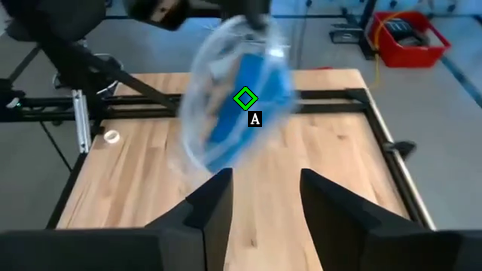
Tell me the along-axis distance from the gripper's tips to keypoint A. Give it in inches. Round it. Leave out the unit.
3
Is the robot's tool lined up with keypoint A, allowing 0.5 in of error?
No.
